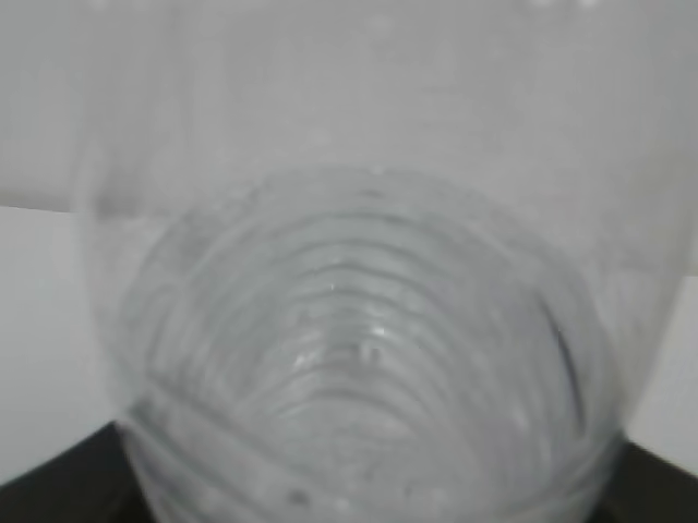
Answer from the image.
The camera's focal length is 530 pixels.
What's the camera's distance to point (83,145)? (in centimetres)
41.0cm.
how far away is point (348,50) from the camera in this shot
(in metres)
0.370m.
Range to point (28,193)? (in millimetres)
440mm.
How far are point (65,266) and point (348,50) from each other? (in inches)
10.1in.
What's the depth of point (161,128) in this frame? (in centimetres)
39.9cm.
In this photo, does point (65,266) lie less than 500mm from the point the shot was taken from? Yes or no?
Yes.
